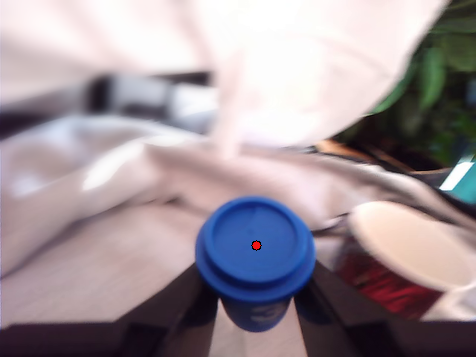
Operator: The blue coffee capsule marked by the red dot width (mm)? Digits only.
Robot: 32
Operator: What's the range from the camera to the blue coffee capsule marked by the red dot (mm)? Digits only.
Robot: 95
